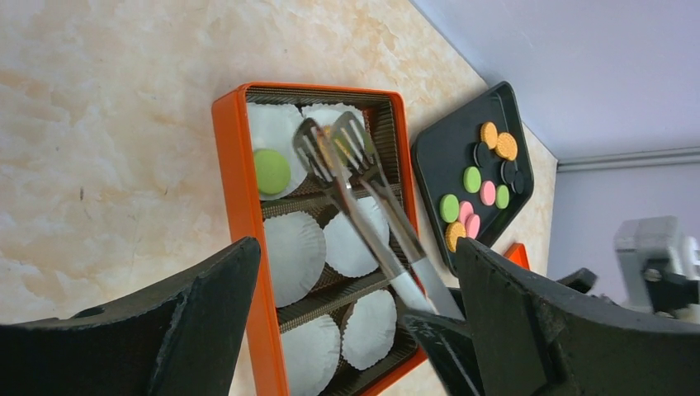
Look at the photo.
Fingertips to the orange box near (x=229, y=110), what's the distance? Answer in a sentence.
Right now, the orange box near (x=229, y=110) is 0.197 meters from the gripper tips.

